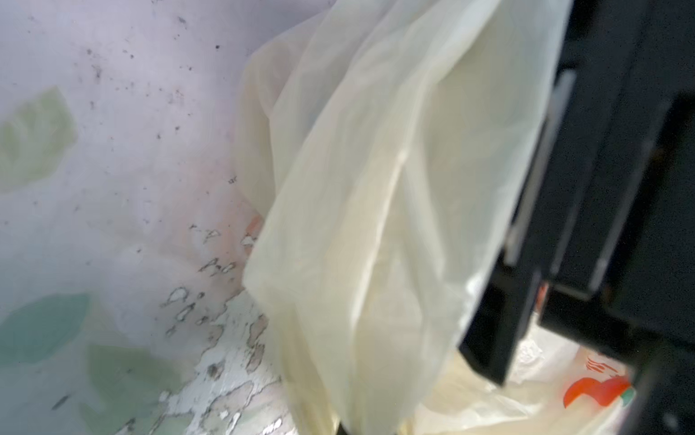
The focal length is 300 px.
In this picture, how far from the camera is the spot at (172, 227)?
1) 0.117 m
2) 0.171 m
1
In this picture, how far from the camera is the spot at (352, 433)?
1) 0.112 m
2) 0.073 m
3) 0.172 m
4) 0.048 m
2
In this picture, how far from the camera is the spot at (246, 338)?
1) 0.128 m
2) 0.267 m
1
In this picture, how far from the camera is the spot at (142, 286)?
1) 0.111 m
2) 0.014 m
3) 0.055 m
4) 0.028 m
1
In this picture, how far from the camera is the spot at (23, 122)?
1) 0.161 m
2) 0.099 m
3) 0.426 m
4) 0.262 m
2
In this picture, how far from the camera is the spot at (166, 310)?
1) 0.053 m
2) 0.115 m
2
